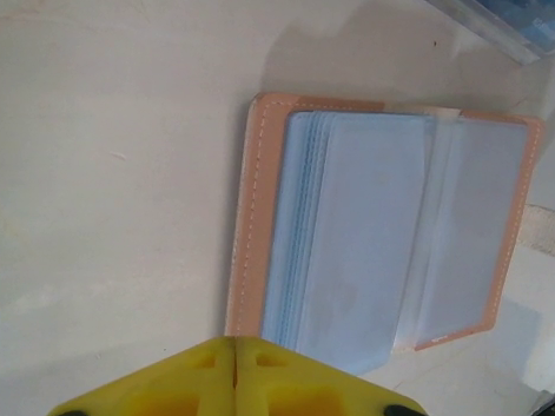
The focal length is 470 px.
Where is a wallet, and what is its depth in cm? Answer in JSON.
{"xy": [381, 209], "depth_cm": 15.3}
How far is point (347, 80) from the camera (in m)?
0.149
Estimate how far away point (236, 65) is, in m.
0.124
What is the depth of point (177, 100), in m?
0.116
